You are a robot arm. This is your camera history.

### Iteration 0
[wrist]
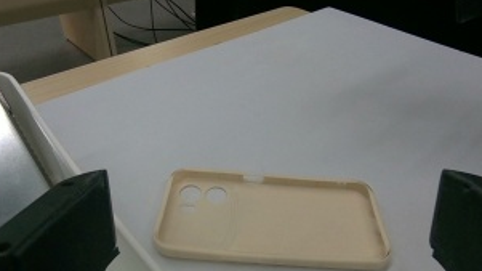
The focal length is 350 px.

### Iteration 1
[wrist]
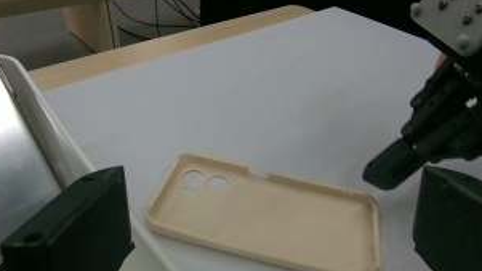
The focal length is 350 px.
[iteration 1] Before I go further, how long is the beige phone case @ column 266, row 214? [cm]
That's around 17.0 centimetres.
